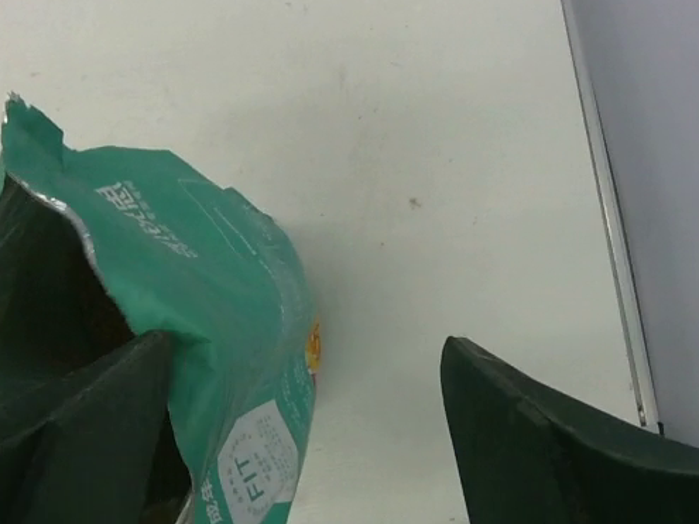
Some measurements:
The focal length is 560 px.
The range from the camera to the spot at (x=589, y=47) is 579 mm.
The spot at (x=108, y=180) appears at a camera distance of 186 mm.
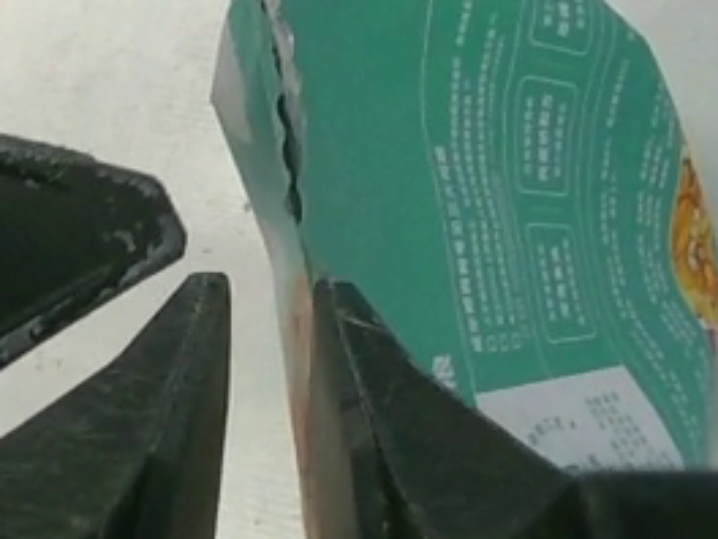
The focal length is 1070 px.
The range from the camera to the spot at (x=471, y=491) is 78 mm.
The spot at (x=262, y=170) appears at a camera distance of 149 mm.
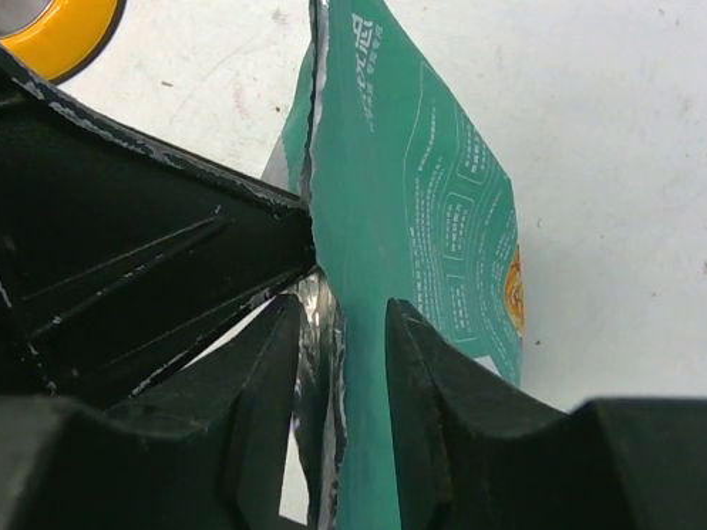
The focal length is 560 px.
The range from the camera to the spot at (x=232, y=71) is 539 mm.
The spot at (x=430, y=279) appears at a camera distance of 206 mm.
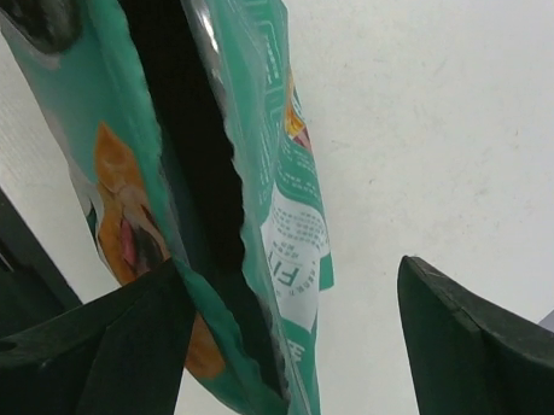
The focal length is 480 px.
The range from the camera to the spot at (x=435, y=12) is 522 mm.
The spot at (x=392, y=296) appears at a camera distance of 562 mm.
